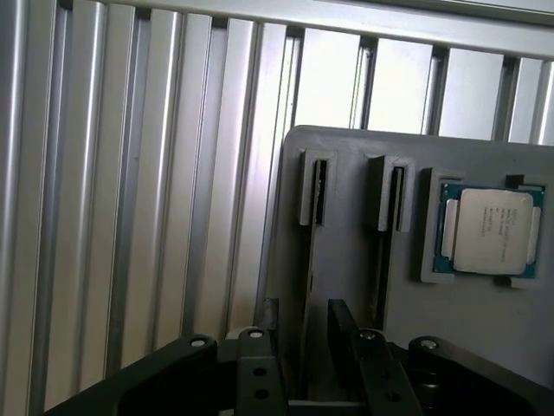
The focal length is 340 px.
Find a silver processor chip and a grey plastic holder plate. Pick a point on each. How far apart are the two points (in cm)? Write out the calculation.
Silver processor chip: pixel (495, 217), depth ≈ 16.6 cm
Grey plastic holder plate: pixel (499, 321), depth ≈ 18.4 cm
Gap across the image ≈ 5.9 cm
Depth gap = 18.4 - 16.6 = 1.8 cm
Straight-line distance = √(gap across the image² + depth gap²) = √(5.9² + 1.8²) = 6.2 cm
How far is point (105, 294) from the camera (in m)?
0.18
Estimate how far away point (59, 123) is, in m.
0.18
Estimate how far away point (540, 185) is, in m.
0.17
